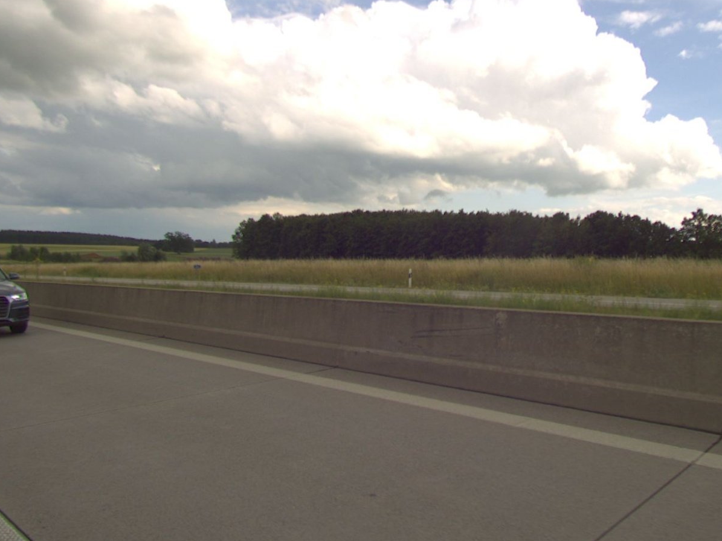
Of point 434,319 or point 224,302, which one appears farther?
point 224,302

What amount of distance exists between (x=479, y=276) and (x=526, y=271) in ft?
8.79

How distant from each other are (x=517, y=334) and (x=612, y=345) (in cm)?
103

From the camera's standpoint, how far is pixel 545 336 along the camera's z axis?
604 cm

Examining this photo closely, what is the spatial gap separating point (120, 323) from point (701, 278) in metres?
24.0

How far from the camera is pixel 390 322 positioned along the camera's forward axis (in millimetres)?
7667

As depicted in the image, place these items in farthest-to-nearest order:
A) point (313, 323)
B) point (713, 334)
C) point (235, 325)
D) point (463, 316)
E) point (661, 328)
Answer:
point (235, 325) > point (313, 323) > point (463, 316) > point (661, 328) > point (713, 334)

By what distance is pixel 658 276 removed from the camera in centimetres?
2682

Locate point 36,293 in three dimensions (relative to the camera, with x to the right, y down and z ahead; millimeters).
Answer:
(-8851, 597, 17790)

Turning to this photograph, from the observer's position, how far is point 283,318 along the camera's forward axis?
367 inches

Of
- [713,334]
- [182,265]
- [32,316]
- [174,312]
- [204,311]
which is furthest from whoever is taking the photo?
[182,265]

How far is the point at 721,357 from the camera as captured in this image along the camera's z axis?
15.7 feet

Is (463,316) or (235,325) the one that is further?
(235,325)

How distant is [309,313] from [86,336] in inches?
234

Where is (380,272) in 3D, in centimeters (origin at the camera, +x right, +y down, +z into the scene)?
(145, 7, 4085)

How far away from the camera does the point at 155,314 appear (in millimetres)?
12441

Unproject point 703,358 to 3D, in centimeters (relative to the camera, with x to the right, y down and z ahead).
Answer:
(291, 73, 485)

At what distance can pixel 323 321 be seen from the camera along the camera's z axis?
8677 millimetres

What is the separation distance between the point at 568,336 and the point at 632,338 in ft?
2.16

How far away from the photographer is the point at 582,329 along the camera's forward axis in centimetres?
573

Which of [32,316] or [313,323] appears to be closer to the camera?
[313,323]

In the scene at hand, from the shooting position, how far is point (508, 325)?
638cm

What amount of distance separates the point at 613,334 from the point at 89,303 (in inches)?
504
